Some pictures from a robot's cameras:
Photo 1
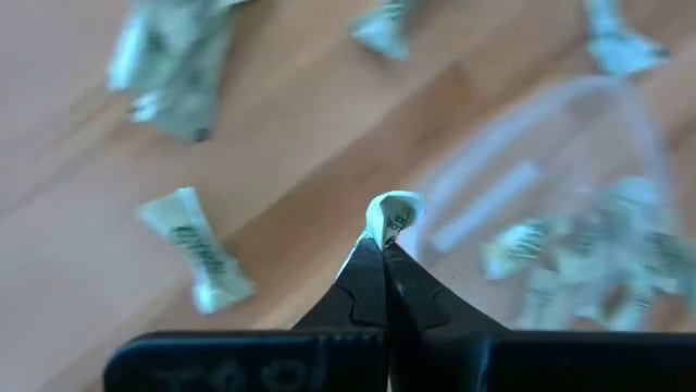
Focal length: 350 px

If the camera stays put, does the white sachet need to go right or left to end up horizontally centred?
right
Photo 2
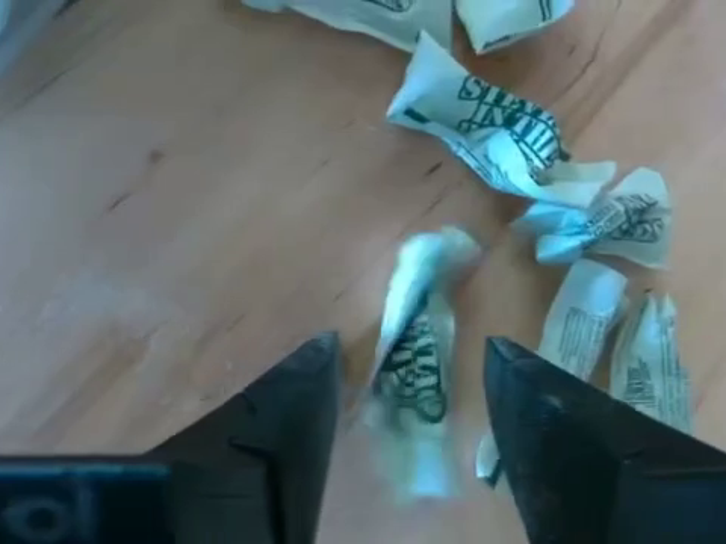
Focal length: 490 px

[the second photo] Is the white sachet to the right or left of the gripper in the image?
right
